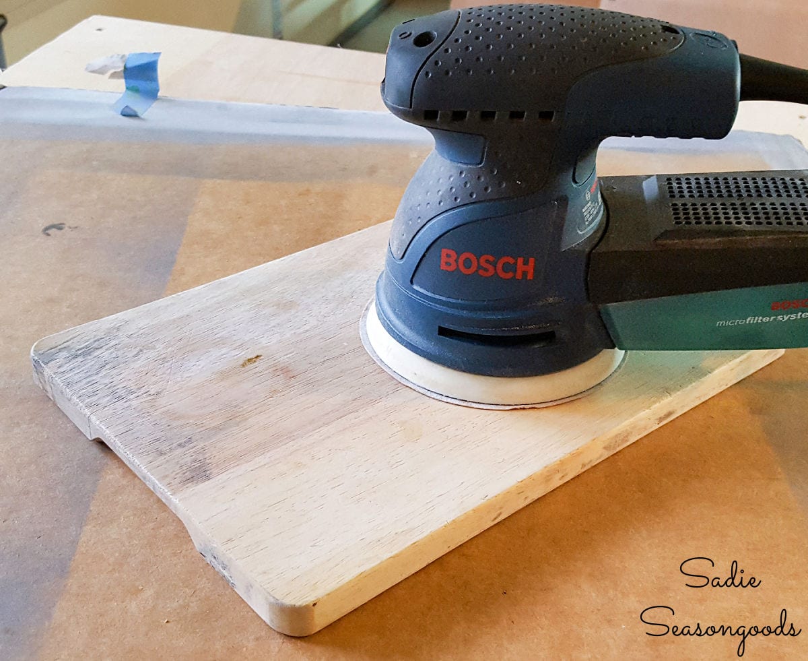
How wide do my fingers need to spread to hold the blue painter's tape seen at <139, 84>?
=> ~2.7cm
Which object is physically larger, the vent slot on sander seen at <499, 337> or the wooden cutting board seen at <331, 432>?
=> The wooden cutting board
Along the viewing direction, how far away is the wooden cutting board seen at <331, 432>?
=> ~57.9cm
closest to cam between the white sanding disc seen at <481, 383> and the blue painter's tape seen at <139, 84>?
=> The white sanding disc
